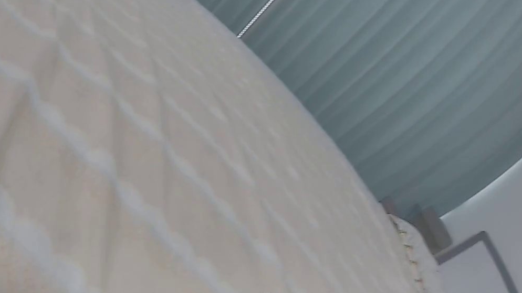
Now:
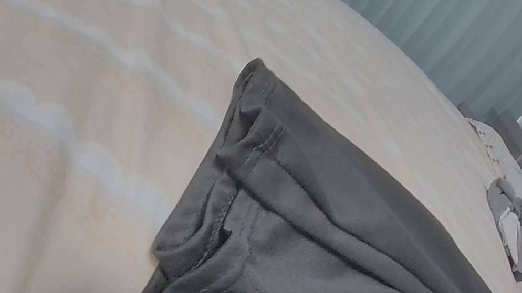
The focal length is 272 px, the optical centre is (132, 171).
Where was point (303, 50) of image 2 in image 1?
[212, 207]
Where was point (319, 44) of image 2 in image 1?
[240, 185]
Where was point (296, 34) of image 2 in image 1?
[213, 175]
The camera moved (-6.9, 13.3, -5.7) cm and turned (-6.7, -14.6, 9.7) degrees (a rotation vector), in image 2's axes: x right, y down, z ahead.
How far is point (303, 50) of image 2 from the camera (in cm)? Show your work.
In image 1: (212, 207)
Lens distortion: too large to triangulate
Depth by eye ~ 27.4 cm
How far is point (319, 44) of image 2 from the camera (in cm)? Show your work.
In image 1: (240, 185)
Lens distortion: too large to triangulate
Depth by eye ~ 30.9 cm
